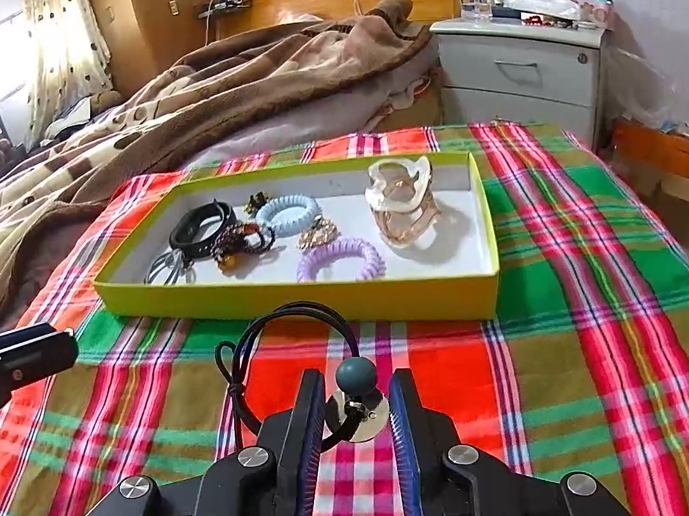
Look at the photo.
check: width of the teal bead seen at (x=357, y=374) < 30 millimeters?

yes

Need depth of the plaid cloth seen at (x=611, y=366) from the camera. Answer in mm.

167 millimeters

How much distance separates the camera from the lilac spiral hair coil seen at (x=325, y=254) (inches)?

10.3 inches

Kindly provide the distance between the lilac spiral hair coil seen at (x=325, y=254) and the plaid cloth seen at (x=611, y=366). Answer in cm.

19.0 centimeters

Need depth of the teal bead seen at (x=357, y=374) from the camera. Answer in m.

0.115 meters

